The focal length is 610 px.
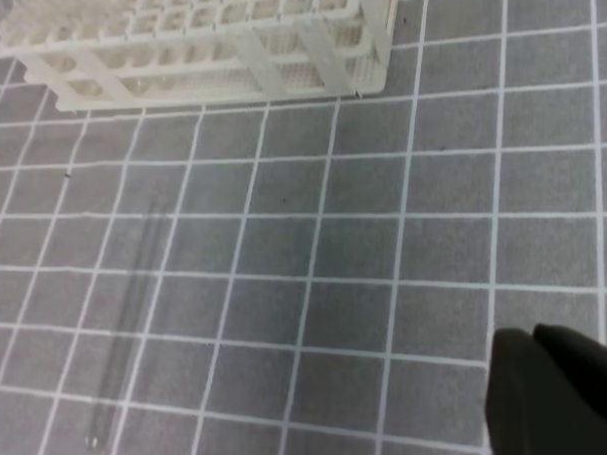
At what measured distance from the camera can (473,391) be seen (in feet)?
0.898

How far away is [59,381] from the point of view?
1.152 feet

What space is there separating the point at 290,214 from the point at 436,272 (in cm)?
8.9

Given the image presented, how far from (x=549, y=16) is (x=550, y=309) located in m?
0.167

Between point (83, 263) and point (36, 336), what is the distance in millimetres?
52

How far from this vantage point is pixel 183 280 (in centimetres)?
35.1

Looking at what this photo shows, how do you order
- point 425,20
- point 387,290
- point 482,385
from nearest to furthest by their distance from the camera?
point 482,385, point 387,290, point 425,20

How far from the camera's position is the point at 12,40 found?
40.1 cm

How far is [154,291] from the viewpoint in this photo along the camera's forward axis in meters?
0.355

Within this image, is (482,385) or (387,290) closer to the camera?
(482,385)

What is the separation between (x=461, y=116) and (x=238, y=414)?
0.644 feet

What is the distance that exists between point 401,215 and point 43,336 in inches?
8.88

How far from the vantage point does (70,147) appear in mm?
430

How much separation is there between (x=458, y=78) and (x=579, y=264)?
12.4cm

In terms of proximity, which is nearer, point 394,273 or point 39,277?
point 394,273

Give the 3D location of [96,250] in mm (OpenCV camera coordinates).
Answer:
(-129, 15, 382)

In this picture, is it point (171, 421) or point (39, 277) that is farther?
point (39, 277)

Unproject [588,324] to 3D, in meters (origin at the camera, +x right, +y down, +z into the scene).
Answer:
(0.125, 0.043, 0.270)

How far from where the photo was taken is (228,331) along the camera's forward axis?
12.88 inches

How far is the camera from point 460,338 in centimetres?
28.5

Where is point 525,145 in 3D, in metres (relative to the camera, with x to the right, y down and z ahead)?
(0.112, -0.042, 0.315)

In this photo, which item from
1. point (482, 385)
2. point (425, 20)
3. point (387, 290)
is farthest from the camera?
point (425, 20)

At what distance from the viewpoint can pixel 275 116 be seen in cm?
37.7
